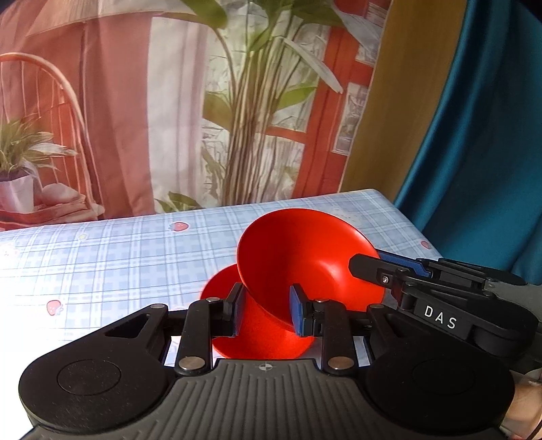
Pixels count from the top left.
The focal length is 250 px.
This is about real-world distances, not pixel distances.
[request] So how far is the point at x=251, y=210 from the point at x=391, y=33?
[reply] Around 42.5 centimetres
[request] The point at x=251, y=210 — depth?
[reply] Around 41.8 centimetres
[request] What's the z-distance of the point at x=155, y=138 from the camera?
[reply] Around 37.2 centimetres
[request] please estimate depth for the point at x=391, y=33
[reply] Around 31.8 centimetres
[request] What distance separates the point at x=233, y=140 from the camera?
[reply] Around 41.1 centimetres
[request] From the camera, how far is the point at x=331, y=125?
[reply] Around 43.1 centimetres
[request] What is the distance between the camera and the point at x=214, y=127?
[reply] Around 39.0 centimetres
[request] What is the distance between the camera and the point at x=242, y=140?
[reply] Around 41.5 centimetres
